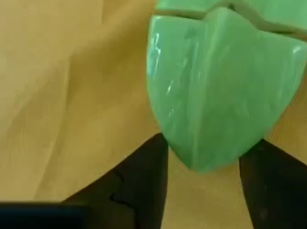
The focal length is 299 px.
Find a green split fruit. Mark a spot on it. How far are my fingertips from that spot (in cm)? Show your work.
Where the fingertips would meet: at (206, 148), depth ≈ 11.0 cm
Green split fruit: at (231, 52), depth ≈ 7.9 cm
Forward = object depth − fingertip depth = 7.9 − 11.0 = -3.1 cm
Right of the fingertips ≈ 0.4 cm
Down from the fingertips ≈ -3.1 cm
Distance = √(forward² + right² + down²) = √((-3.1)² + 0.4² + (-3.1)²) = 4.4 cm
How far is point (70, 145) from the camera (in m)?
0.124
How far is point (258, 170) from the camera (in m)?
0.084
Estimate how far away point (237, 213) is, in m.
0.112
